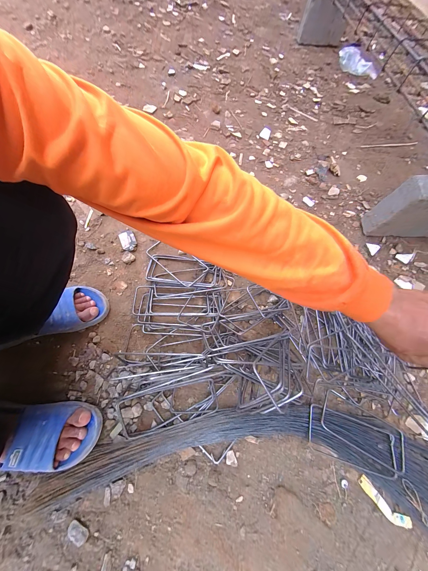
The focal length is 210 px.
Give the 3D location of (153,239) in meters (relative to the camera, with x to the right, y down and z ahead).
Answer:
(-0.190, -0.144, 0.651)

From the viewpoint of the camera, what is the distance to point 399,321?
0.22 meters

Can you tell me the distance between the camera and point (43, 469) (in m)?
0.39

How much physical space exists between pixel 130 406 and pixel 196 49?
168.9 cm

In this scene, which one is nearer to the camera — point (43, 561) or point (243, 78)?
point (43, 561)

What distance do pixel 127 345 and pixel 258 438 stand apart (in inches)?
14.80

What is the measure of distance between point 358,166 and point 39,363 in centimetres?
122.8

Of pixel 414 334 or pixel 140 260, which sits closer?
pixel 414 334

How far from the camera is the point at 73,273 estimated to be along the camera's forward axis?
580 millimetres

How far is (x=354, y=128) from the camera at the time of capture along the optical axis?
3.125 ft

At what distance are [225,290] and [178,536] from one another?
0.50 metres

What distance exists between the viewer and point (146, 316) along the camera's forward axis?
21.57 inches

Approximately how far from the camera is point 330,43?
1.29 metres

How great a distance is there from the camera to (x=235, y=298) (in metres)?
0.58

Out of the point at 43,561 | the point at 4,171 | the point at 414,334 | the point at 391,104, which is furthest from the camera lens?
the point at 391,104

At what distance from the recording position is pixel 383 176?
0.82 metres

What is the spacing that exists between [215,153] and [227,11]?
2.09m

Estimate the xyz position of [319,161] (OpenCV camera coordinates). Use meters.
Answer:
(0.423, -0.499, 0.832)

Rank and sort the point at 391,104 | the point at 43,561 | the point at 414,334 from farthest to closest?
the point at 391,104 > the point at 43,561 > the point at 414,334

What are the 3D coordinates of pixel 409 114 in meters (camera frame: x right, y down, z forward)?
(0.911, -0.796, 0.966)

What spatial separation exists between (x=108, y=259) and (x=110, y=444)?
17.87 inches

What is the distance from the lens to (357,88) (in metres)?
1.09

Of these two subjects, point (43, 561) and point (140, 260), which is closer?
point (43, 561)
